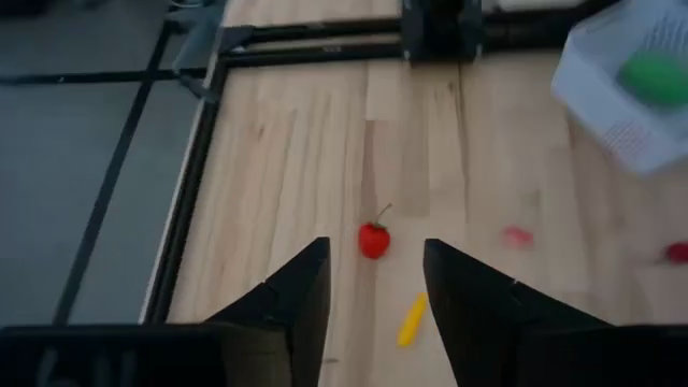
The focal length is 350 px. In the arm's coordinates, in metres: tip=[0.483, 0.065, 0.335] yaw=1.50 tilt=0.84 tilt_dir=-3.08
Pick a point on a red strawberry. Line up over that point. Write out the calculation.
Red strawberry: pixel (374, 241)
Spot straight below the gripper: (401, 345)
Error right in the picture: about -0.023 m
Error up in the picture: about 0.117 m
Picture right, in the arm's axes = (cos(yaw), sin(yaw)) = (cos(1.50), sin(1.50)) = (0.071, 0.997)
Picture up, in the arm's axes = (-sin(yaw), cos(yaw)) = (-0.997, 0.071)
Move = error right * picture right + error up * picture up = -0.023 * (0.071, 0.997) + 0.117 * (-0.997, 0.071) = (-0.118, -0.015) m
Goal = tip + move = (0.483, 0.065) + (-0.118, -0.015) = (0.365, 0.050) m
Length of the move = sqrt((-0.118)^2 + (-0.015)^2) = 0.119 m
Lined up to begin with (within 0.02 m)? 0.119 >= 0.02, so no
